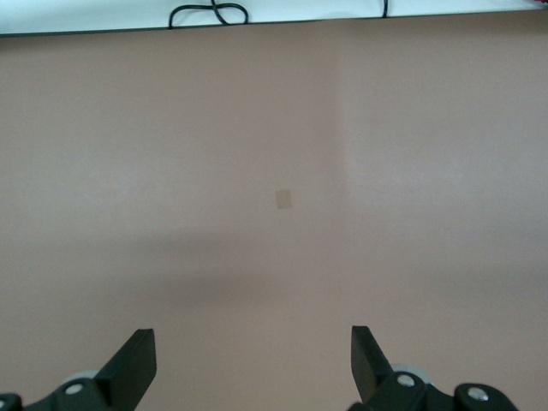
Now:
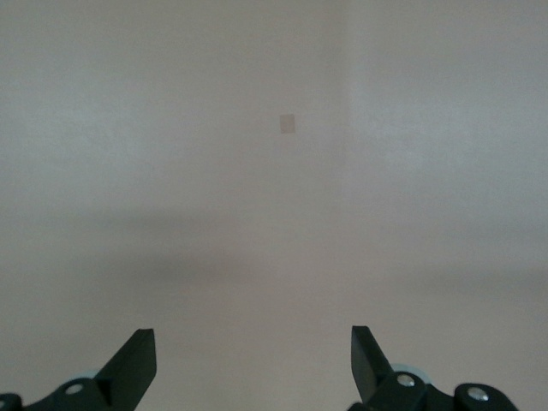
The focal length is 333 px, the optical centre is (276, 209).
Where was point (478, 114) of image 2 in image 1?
[480, 178]
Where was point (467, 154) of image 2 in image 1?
[472, 220]
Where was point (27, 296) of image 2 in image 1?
[28, 387]
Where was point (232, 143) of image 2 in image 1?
[229, 222]
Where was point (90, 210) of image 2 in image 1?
[90, 294]
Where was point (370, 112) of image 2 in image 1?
[367, 183]
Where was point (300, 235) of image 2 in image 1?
[304, 313]
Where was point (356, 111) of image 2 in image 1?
[352, 183]
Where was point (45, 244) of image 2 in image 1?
[47, 331]
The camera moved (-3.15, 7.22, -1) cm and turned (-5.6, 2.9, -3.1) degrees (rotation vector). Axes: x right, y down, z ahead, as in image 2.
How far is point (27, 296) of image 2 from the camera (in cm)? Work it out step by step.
Match in image 1: (28, 387)
Lens distortion: small
With the camera's turn undone = (28, 387) rotated by (5.6, -2.9, 3.1) degrees = (4, 339)
Shift in y = 339 - 296 = 43 px
Pixels from centre = 339 - 209 = 130 px
Depth = (focal length × move down - pixels from centre × move ahead) / shift = (333 × 7.22 - 130 × (-1)) / 43 = (2404.26 - (-130)) / 43 = 2534.26 / 43 = 58.9 cm
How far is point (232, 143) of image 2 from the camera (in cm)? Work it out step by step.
Match in image 1: (229, 222)
Lens distortion: small
With the camera's turn undone = (229, 222) rotated by (5.6, -2.9, 3.1) degrees = (212, 186)
Shift in y = 186 - 143 = 43 px
Pixels from centre = 186 - 209 = -23 px
Depth = (focal length × move down - pixels from centre × move ahead) / shift = (333 × 7.22 - (-23) × (-1)) / 43 = (2404.26 - 23) / 43 = 2381.26 / 43 = 55.4 cm
